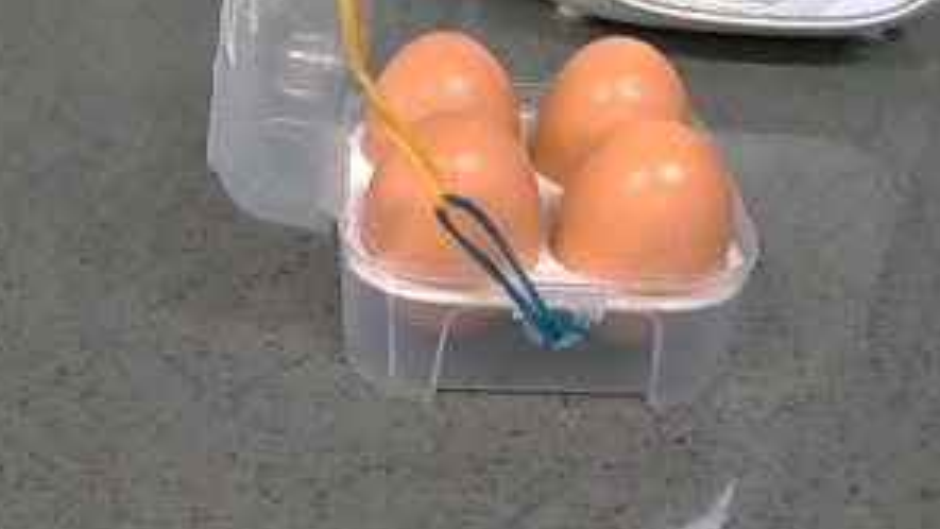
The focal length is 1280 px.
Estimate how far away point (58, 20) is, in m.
0.506
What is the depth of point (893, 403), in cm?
32.0
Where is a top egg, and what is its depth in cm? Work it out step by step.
Location: (616, 87)
Edges: (537, 133), (670, 65)
Size in pixels = sqrt((670 - 537)^2 + (133 - 65)^2) = 149 px
Actual size ≈ 3.9 cm
Depth = focal length * actual size / size in pixels = 1280 * 3.9 / 149 = 33.5 cm
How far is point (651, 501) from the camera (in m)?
0.285
